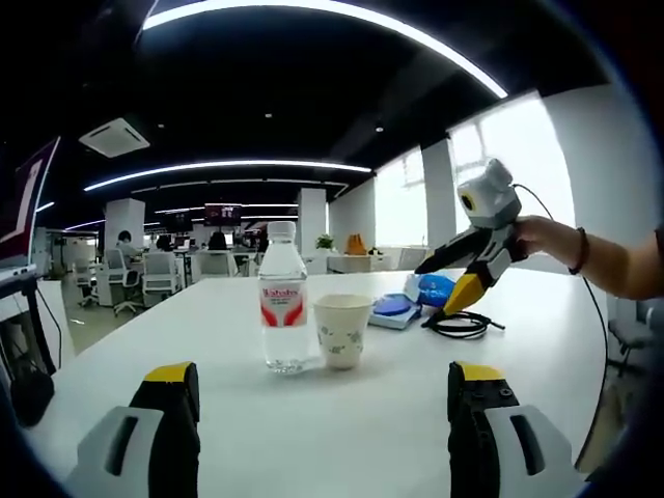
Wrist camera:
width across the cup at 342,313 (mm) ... 55
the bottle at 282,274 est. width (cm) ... 5
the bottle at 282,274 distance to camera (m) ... 0.23
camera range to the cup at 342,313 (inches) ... 9
